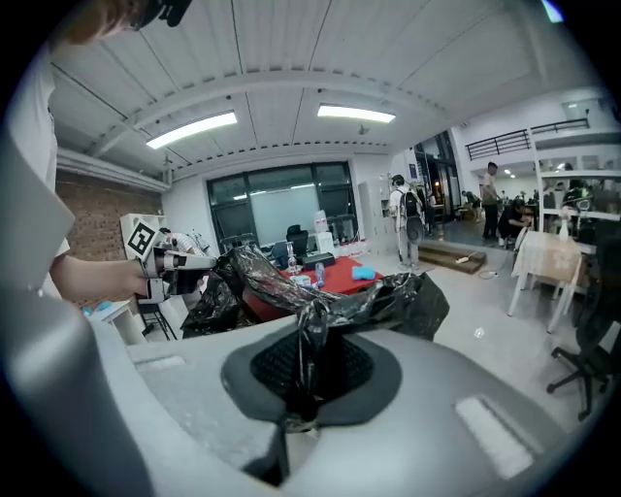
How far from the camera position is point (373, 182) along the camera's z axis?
305.3cm

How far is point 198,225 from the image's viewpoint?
2.796 metres

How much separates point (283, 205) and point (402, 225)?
259.5cm

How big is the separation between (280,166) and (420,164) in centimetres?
467.5

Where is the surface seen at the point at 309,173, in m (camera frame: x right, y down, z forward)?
(-0.090, -1.819, 3.477)

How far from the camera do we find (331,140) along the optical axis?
2906 mm

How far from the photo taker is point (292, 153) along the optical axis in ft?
9.713

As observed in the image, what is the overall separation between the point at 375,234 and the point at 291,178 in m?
2.408

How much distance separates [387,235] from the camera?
328.6cm

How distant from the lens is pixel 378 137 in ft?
9.539

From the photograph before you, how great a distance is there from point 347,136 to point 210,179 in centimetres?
335.6

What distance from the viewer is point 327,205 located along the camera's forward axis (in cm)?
369.6

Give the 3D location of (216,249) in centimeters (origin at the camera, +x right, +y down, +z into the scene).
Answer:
(-223.1, 10.3, 307.4)

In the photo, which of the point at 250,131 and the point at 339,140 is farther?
the point at 339,140

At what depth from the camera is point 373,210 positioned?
312.9 centimetres

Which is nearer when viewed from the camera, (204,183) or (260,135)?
(260,135)

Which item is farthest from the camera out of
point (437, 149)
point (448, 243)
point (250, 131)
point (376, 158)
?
point (437, 149)

